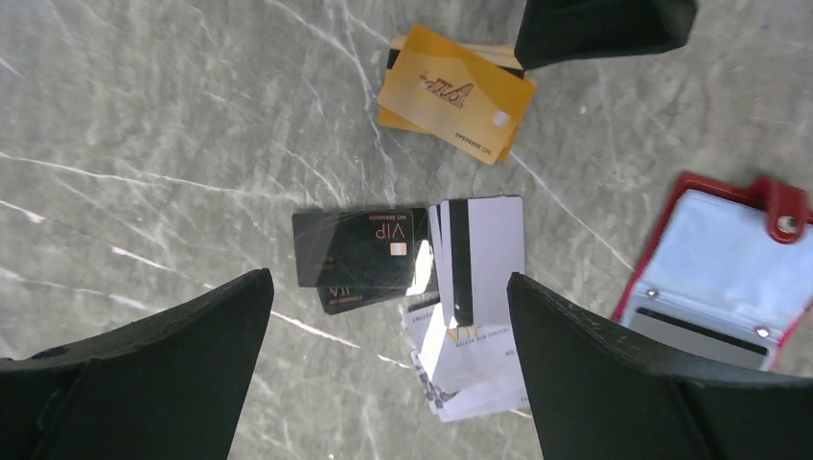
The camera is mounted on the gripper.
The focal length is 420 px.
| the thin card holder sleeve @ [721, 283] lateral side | Right |
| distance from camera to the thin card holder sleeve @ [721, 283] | 0.26 m |
